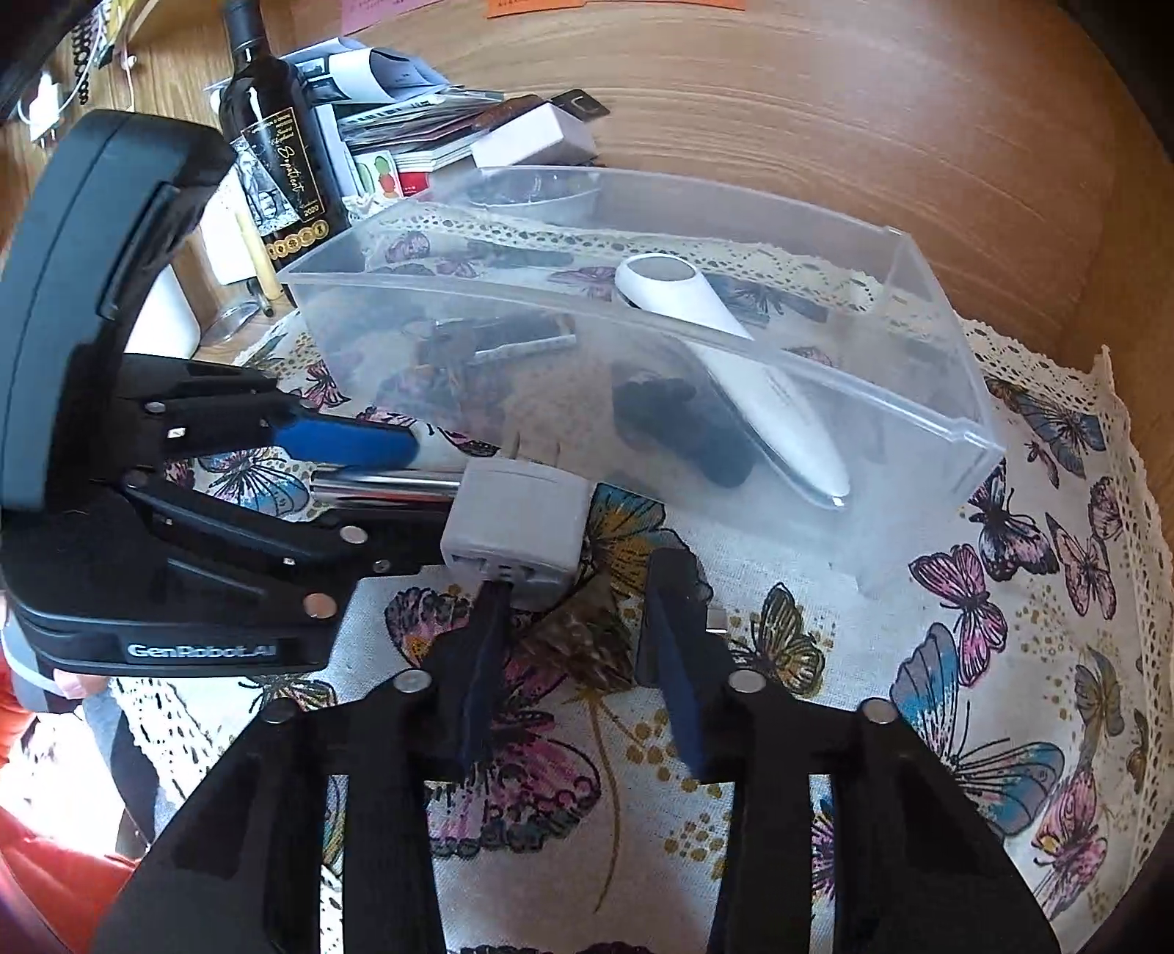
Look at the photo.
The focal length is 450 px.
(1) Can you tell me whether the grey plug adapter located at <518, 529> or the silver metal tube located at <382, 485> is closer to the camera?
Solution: grey plug adapter
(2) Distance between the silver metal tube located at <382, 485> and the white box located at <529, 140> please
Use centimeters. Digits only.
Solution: 25.9
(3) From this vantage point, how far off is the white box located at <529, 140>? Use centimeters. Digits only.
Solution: 24.4
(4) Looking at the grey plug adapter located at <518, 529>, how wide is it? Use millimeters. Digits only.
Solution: 36
